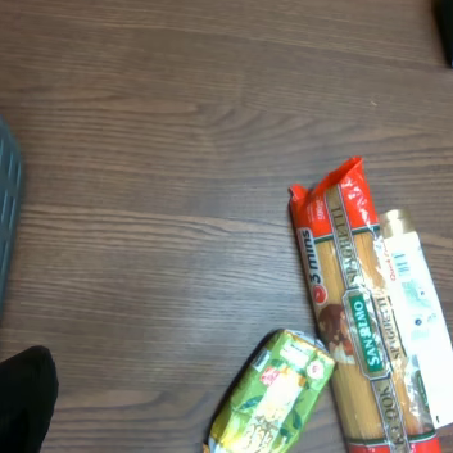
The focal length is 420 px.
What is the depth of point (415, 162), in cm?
47.1
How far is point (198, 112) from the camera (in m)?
0.44
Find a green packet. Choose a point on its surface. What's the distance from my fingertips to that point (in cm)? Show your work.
Where the fingertips would meet: at (263, 370), depth ≈ 9.5 cm
Green packet: at (259, 421), depth ≈ 35.0 cm
Ahead = object depth - fingertip depth = 35.0 - 9.5 = 25.5 cm
Right of the fingertips ≈ -0.6 cm
Down from the fingertips ≈ 13.4 cm
Straight-line distance = sqrt(ahead^2 + right^2 + down^2) = sqrt(25.5^2 + (-0.6)^2 + 13.4^2) = 28.8 cm
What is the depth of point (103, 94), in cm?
42.7
